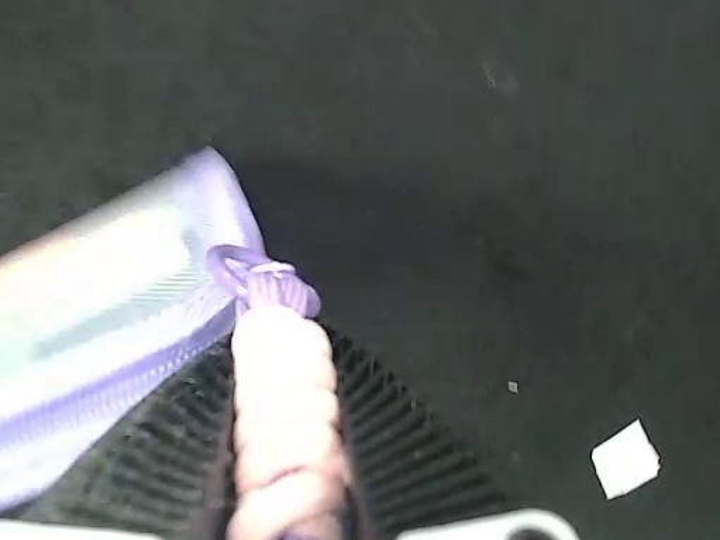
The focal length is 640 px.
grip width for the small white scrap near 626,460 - 1.0 in
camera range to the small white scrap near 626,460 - 10.3 in
